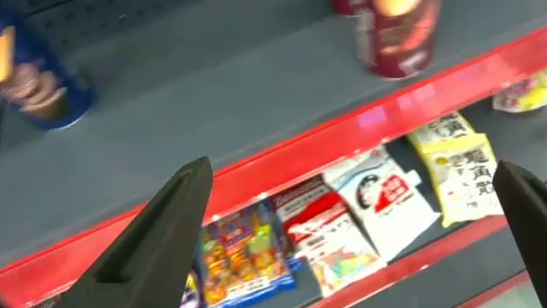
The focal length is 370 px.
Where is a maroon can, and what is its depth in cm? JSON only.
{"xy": [399, 8], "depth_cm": 27.2}
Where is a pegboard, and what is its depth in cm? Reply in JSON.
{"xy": [126, 3], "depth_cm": 45.8}
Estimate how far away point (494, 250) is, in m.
1.046
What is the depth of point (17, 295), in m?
0.307
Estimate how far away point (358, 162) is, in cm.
73.2
